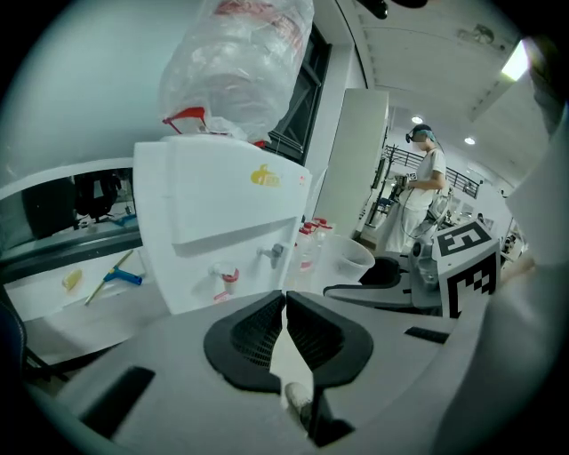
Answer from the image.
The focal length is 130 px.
I want the one farther from the camera, the spot at pixel (287, 209) or the spot at pixel (333, 117).
=> the spot at pixel (333, 117)
Checking: how far is the spot at pixel (184, 196) from my camera right now?
=> 10.6 cm
Camera distance of the spot at pixel (186, 220)?
=> 11.6 cm
